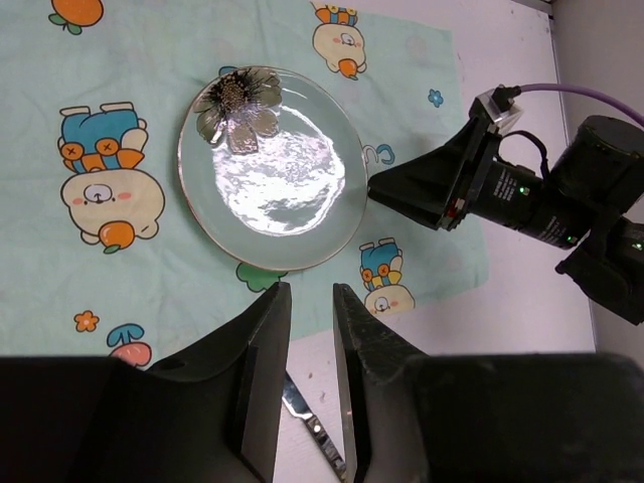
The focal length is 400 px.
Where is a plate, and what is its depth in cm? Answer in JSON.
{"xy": [274, 170], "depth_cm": 38.7}
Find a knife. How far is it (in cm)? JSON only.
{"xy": [294, 401], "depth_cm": 38.5}
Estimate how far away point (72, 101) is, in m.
0.30
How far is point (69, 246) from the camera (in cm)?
29.7
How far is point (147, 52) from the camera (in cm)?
33.6
